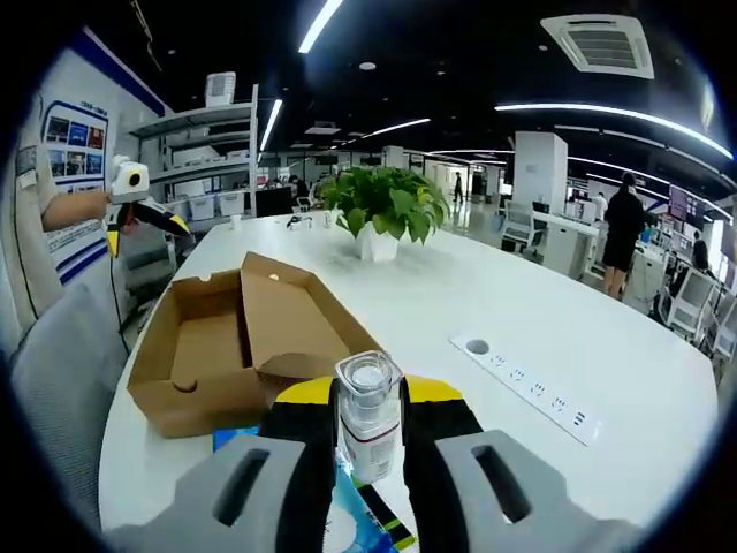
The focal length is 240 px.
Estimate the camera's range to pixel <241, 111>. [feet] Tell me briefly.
5.7 feet, roughly.

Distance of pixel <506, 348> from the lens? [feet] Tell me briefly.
1.1 feet or so.

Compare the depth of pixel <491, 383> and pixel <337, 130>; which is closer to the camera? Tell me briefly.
Pixel <491, 383> is closest.

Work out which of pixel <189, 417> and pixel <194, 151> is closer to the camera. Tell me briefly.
pixel <189, 417>

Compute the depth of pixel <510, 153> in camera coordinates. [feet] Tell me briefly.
15.0 feet, roughly.

